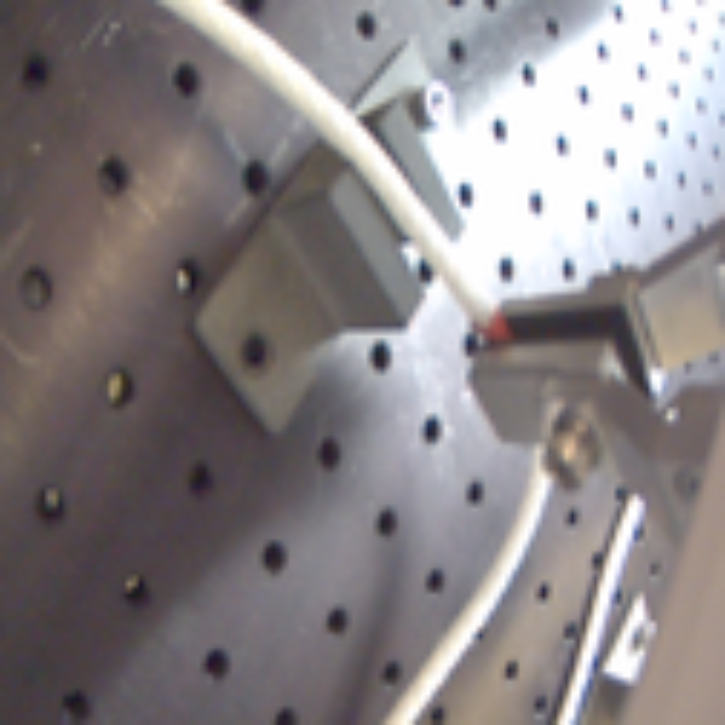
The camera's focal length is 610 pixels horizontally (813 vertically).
what is distance of the grey block fixture @ (313, 267) to the camera
[A] 0.143 metres
[B] 0.098 metres
Answer:
A
So how far is the spot at (100, 635) from the grey block fixture @ (313, 267)?
[A] 0.175 metres
[B] 0.081 metres
Answer:
B
closer one? the spot at (630, 641) / the spot at (100, 635)
[A] the spot at (100, 635)
[B] the spot at (630, 641)
Answer:
A
What is the distance between the camera and the spot at (163, 37)?
[A] 0.216 metres
[B] 0.126 metres
[C] 0.043 metres
[D] 0.074 metres
Answer:
B
Which lies at a shorter distance from the camera: the spot at (463, 94) or the spot at (31, 434)?
[A] the spot at (31, 434)
[B] the spot at (463, 94)
Answer:
A
i need the depth for the spot at (77, 549)
[A] 0.353 metres
[B] 0.204 metres
[C] 0.069 metres
[D] 0.118 metres
Answer:
D
How far does the spot at (376, 290) lie from the point of view of this shot?
[A] 0.465 metres
[B] 0.131 metres
[C] 0.305 metres
[D] 0.200 metres
Answer:
B
